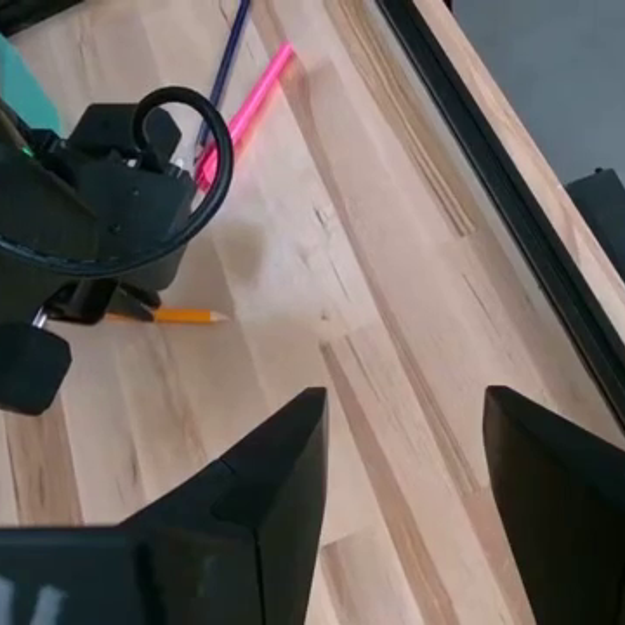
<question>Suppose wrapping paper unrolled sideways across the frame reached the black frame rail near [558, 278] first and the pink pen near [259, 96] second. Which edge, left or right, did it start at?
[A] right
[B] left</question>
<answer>[A]</answer>
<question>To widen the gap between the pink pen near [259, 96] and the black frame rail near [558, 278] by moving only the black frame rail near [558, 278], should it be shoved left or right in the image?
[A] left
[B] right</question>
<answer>[B]</answer>
